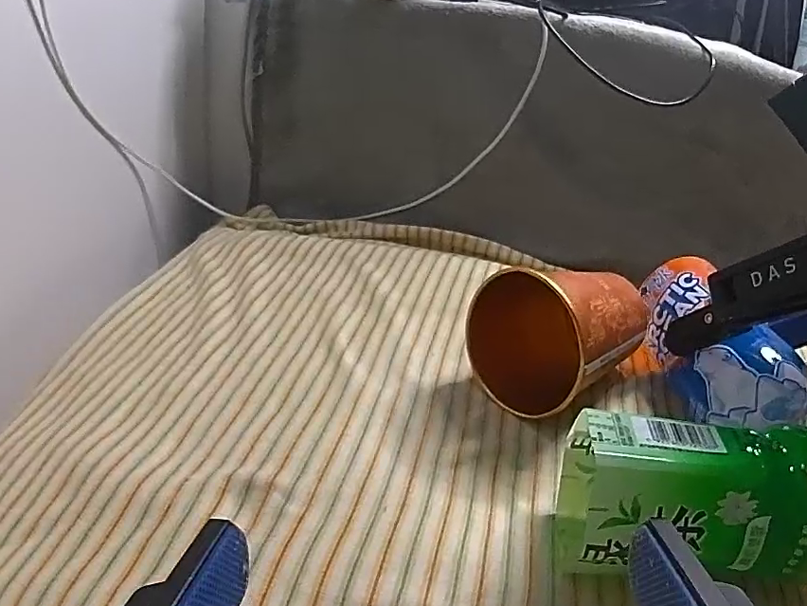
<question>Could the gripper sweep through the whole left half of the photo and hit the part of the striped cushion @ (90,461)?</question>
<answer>yes</answer>
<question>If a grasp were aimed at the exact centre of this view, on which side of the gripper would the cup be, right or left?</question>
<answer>right</answer>
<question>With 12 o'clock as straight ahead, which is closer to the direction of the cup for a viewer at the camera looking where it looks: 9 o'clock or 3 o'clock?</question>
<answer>3 o'clock</answer>
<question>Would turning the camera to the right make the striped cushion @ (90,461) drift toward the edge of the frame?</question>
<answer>yes</answer>
